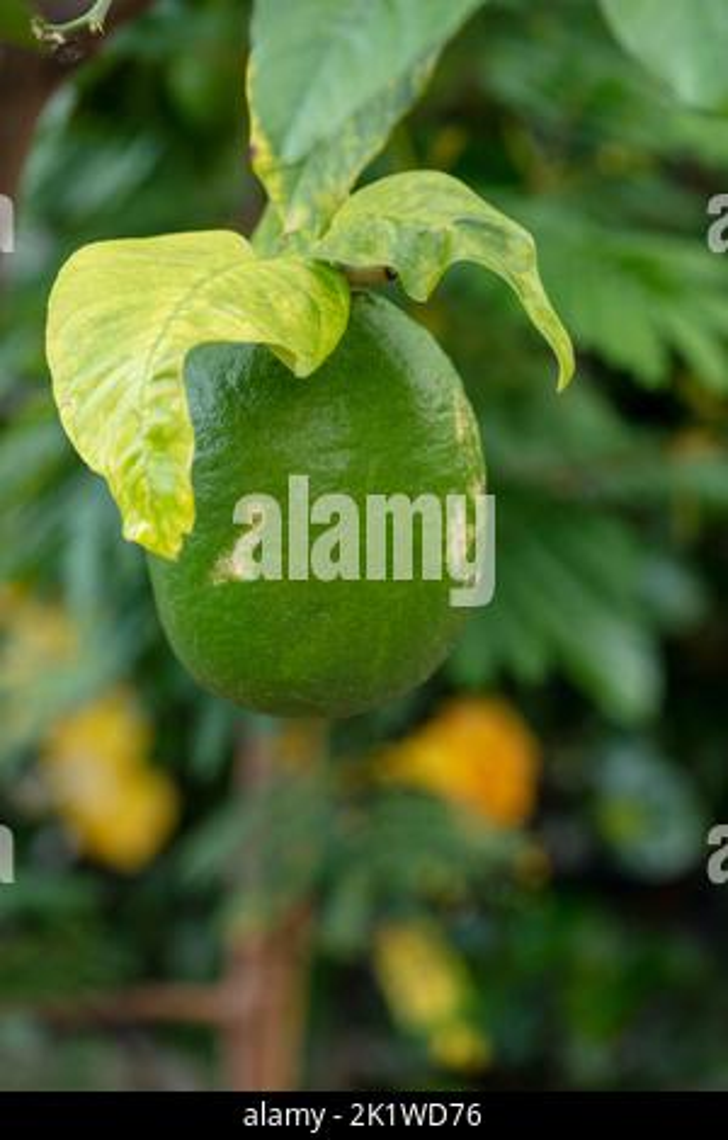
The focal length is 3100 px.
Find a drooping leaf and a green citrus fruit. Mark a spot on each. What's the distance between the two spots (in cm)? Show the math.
Drooping leaf: pixel (151, 345), depth ≈ 53.1 cm
Green citrus fruit: pixel (336, 449), depth ≈ 57.3 cm
Offset in the image plane ≈ 3.5 cm
Depth offset = 57.3 − 53.1 = 4.2 cm
Distance = √(offset in the image plane² + depth offset²) = √(3.5² + 4.2²) = 5.5 cm
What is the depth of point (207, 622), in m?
0.584
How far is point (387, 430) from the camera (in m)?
0.580
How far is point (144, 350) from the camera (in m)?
0.530
